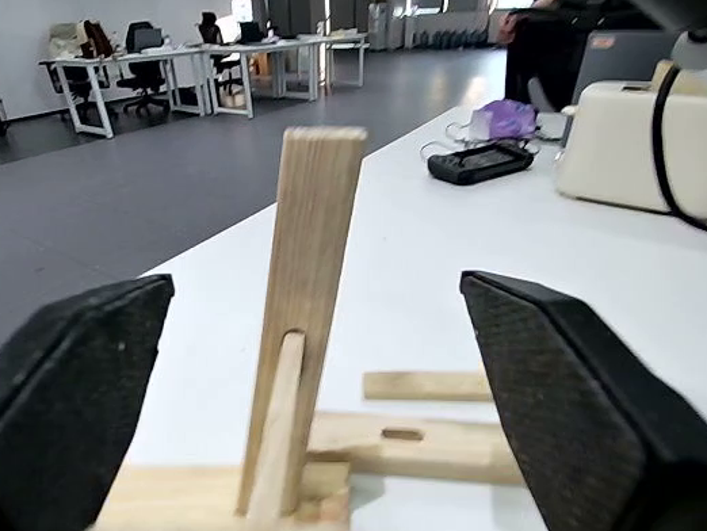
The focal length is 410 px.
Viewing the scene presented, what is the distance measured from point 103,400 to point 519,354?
0.073 m

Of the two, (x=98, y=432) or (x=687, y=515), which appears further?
(x=98, y=432)

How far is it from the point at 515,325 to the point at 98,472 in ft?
0.251

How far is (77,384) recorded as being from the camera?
0.062 metres

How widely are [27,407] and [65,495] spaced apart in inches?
0.68

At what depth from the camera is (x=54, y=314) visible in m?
0.064

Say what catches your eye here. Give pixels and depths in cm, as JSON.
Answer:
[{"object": "tall leg", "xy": [309, 328], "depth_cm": 14.7}]

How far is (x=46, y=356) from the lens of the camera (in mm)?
58

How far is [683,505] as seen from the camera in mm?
45

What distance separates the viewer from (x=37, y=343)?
59 mm

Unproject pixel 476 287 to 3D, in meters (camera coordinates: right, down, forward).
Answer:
(0.028, 0.005, 0.093)

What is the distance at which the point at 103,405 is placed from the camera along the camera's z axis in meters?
0.069

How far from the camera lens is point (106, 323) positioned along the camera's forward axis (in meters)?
0.069

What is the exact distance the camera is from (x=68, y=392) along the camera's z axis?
60 mm

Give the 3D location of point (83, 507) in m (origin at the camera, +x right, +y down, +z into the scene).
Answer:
(-0.044, 0.039, 0.064)

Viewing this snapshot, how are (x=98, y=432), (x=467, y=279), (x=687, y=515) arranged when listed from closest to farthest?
(x=687, y=515), (x=98, y=432), (x=467, y=279)

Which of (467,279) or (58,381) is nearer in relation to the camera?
(58,381)
